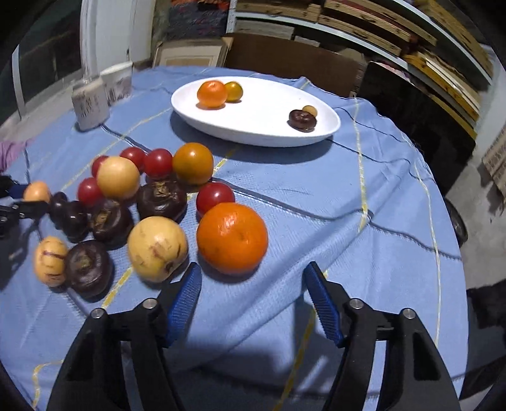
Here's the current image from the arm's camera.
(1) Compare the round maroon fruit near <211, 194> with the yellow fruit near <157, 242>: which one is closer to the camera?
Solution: The yellow fruit is nearer.
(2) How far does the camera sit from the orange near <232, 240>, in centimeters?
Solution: Close to 10.8cm.
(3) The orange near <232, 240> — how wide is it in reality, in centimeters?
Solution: Maybe 4.4cm.
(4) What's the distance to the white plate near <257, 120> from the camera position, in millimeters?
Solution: Roughly 259mm from the viewpoint.
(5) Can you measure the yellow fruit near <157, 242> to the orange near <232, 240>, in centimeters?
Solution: I get 4.3cm.
